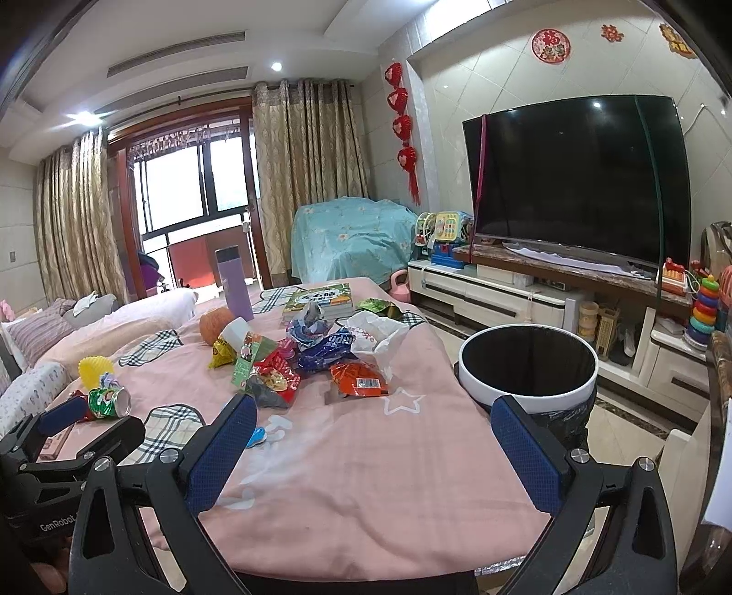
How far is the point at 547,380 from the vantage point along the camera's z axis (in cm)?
39.6

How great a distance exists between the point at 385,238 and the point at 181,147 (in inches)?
123.14

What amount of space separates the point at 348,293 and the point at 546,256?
95.1cm

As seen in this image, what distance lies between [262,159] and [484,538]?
2773 mm

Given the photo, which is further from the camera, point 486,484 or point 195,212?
point 195,212

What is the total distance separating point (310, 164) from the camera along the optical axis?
2366 millimetres

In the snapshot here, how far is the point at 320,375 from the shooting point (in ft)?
1.33

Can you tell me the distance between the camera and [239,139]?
3115 millimetres

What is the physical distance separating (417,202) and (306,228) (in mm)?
932

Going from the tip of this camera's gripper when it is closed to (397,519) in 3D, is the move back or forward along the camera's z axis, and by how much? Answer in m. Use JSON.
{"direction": "forward", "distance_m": 0.055}

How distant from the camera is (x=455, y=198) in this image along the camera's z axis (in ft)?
5.95

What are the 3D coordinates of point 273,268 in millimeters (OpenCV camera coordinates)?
(-932, -434, 2527)

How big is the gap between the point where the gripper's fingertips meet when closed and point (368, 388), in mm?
219

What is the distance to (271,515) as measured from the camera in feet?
0.62

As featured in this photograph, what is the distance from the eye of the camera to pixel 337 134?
2.38 metres

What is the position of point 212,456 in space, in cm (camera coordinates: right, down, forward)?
(-5.1, 4.5, 7.1)

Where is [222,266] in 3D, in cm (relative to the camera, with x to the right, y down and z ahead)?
(-36.4, -11.8, 61.1)

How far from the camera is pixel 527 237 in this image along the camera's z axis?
1.24 metres

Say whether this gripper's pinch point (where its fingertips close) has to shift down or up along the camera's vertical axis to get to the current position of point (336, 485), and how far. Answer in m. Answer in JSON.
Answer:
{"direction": "down", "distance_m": 0.119}

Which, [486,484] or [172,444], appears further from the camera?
[172,444]

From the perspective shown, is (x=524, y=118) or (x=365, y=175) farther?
(x=365, y=175)

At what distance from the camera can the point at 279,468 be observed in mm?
243

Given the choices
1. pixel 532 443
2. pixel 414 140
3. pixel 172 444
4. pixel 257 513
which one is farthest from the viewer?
pixel 414 140

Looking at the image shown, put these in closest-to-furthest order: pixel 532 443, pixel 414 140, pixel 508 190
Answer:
pixel 532 443 < pixel 508 190 < pixel 414 140

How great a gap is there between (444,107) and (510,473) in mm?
2153

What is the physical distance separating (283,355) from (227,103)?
2.84m

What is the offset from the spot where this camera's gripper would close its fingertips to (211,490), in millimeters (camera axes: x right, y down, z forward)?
(-52, 19, -64)
